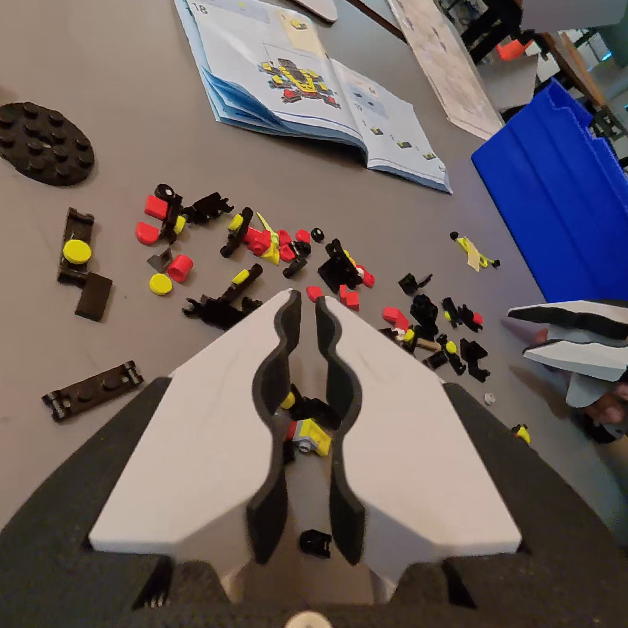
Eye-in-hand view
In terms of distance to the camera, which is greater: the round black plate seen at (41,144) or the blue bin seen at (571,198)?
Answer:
blue bin
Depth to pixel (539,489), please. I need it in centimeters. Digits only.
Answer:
7.0
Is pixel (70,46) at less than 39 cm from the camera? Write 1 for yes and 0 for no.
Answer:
1
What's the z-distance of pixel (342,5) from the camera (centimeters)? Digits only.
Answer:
44.8
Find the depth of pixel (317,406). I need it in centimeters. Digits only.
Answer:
18.7
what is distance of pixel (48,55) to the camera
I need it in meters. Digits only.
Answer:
0.184
